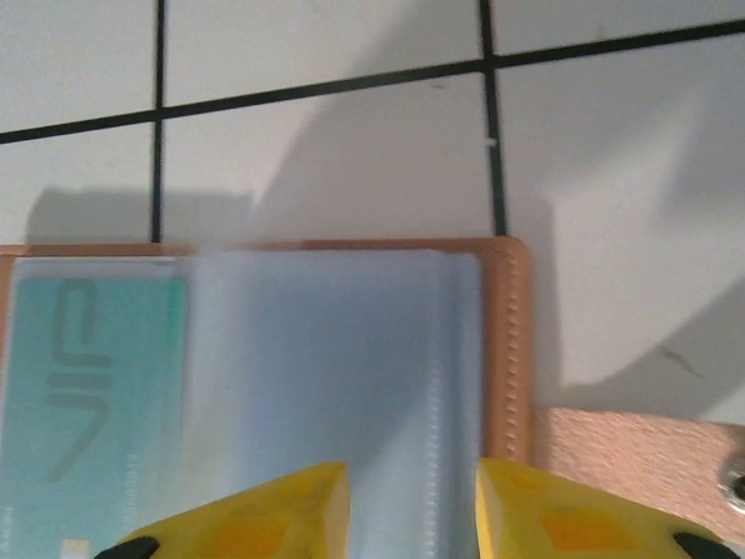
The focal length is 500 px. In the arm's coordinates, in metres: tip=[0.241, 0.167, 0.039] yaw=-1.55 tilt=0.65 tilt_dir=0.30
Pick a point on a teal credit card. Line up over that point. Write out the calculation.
Teal credit card: pixel (90, 437)
Where the gripper would land: (430, 467)
Error right in the picture: about -0.091 m
Error up in the picture: about 0.006 m
Picture right, in the arm's axes = (cos(yaw), sin(yaw)) = (cos(-1.55), sin(-1.55)) = (0.021, -1.000)
Picture up, in the arm's axes = (-sin(yaw), cos(yaw)) = (1.000, 0.021)
Move = error right * picture right + error up * picture up = -0.091 * (0.021, -1.000) + 0.006 * (1.000, 0.021) = (0.004, 0.091) m
Goal = tip + move = (0.241, 0.167) + (0.004, 0.091) = (0.245, 0.258) m
Distance to move = sqrt(0.004^2 + 0.091^2) = 0.091 m
Already lined up (within 0.02 m)? 0.091 >= 0.02, so no
